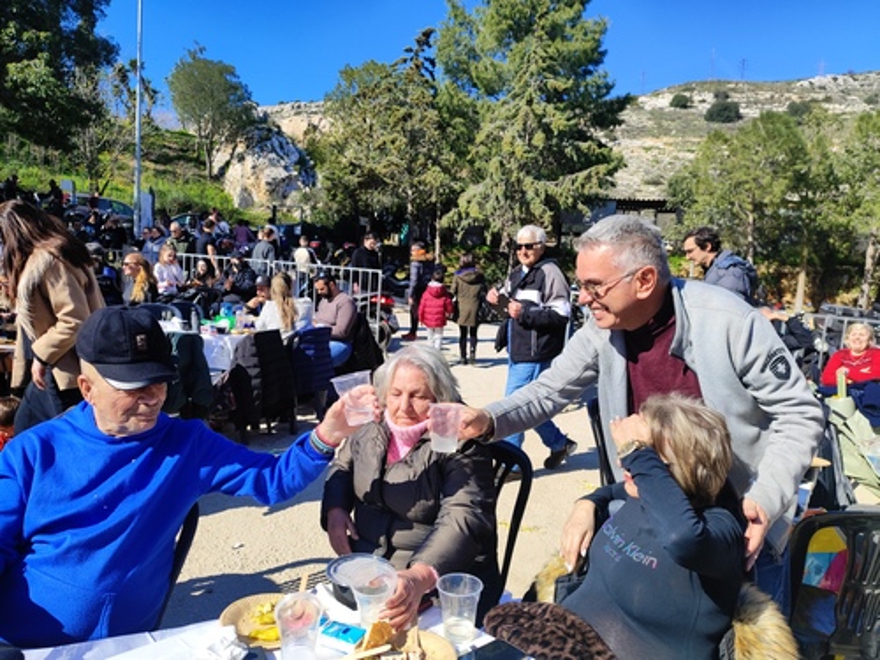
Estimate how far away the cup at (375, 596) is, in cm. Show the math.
Edge pixels: (370, 558), (370, 627)
True size ≈ 11.5 cm
Apparent size = 627 - 558 = 69 px
Focal length ≈ 610 px
Distance = focal length · true size / apparent size = 610 · 11.5 / 69 = 101.7 cm
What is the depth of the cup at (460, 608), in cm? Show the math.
Edge pixels: (469, 574), (458, 652)
True size ≈ 13.9 cm
Apparent size = √((469 - 458)² + (652 - 574)²) = 79 px
Distance = focal length · true size / apparent size = 610 · 13.9 / 79 = 107.3 cm
